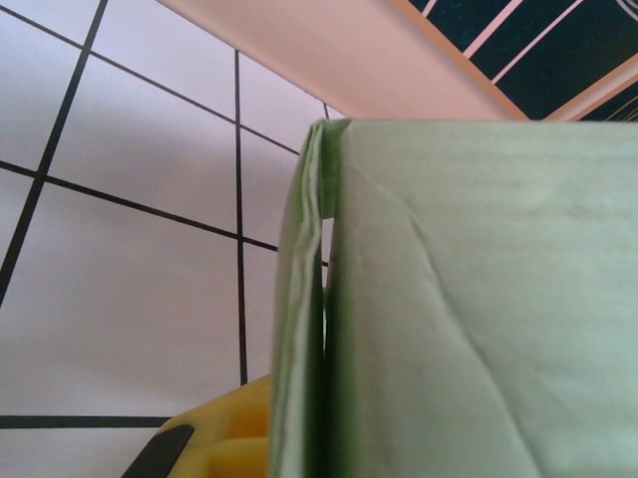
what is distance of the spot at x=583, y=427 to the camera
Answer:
About 61 mm
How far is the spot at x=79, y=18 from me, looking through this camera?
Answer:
About 237 mm
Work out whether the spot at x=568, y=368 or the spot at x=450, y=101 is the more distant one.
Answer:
The spot at x=450, y=101
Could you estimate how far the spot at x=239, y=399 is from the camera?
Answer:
About 73 mm
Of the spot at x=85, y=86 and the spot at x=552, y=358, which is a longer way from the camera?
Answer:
The spot at x=85, y=86
